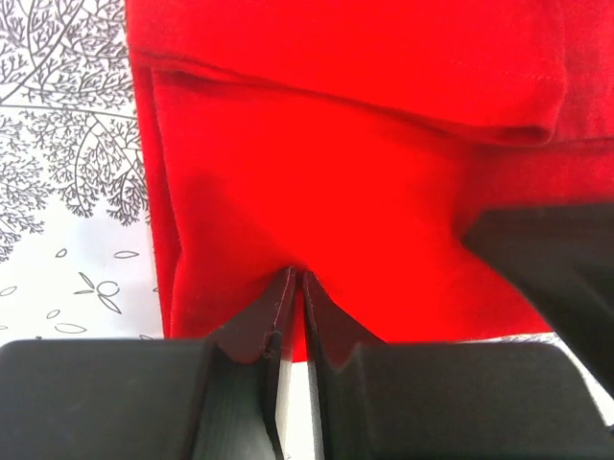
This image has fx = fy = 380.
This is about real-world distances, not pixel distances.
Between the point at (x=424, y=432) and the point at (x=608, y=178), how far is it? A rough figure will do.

Close to 173 millimetres.

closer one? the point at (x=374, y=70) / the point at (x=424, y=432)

Closer: the point at (x=424, y=432)

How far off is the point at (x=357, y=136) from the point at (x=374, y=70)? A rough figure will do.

It's about 21 millimetres.

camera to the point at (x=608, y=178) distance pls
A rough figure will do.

152 millimetres.

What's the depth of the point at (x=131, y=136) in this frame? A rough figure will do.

Close to 113 millimetres.

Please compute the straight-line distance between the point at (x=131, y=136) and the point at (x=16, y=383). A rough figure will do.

The distance is about 95 millimetres.

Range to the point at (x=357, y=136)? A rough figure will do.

About 122 millimetres from the camera.

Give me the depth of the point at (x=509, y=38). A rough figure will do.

The depth is 117 millimetres.

